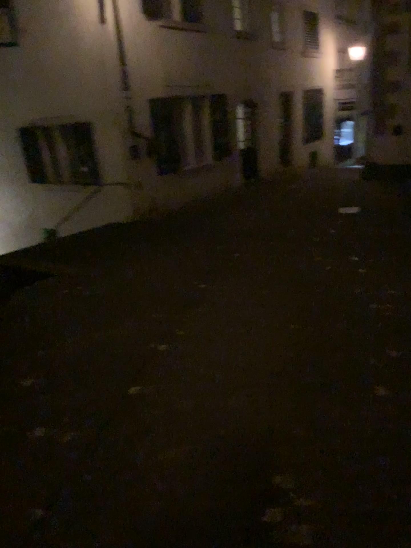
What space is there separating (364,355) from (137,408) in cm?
168

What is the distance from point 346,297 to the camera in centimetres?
462

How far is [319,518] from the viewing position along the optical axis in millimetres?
1927

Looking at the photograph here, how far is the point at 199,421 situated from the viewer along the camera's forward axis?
109 inches

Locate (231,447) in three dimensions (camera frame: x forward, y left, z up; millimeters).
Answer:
(2473, -145, -978)

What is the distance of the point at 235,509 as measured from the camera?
79.4 inches

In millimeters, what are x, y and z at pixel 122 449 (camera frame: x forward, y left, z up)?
(2572, 468, -1029)

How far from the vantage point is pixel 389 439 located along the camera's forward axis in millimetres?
2363

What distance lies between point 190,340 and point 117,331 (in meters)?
0.80

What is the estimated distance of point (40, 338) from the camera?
434 cm

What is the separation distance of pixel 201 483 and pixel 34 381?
5.96ft

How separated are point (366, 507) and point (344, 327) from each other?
82.0 inches

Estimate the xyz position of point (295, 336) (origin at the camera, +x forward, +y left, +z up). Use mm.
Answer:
(3873, -776, -581)

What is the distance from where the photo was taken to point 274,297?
4934 mm

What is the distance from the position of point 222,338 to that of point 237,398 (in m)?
1.08

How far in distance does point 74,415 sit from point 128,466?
722mm

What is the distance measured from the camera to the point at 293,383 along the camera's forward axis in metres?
3.10

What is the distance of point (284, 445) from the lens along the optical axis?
2434 mm
